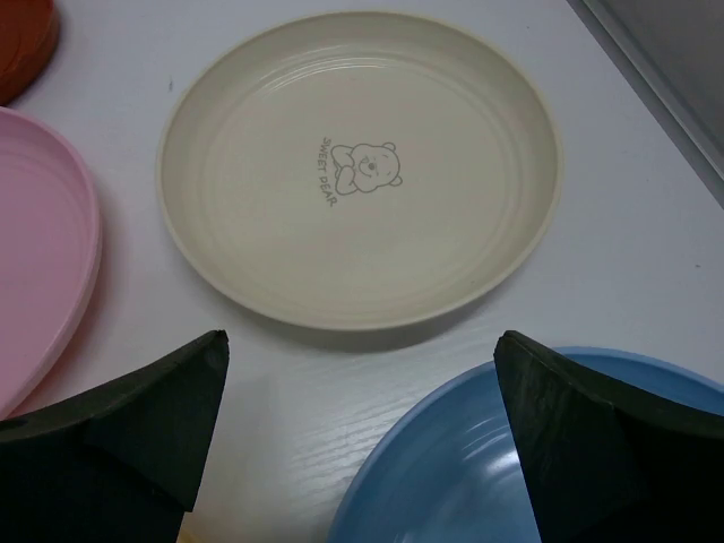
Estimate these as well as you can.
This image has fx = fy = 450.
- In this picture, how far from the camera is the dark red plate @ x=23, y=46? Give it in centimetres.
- Estimated at 27.8 cm.
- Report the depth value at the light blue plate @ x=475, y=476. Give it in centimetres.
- Estimated at 17.1 cm.
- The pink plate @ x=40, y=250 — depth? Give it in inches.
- About 8.8 in.
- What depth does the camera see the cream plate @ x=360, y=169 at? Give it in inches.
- I'd estimate 9.4 in.
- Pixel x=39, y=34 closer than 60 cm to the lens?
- Yes
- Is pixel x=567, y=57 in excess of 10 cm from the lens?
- Yes
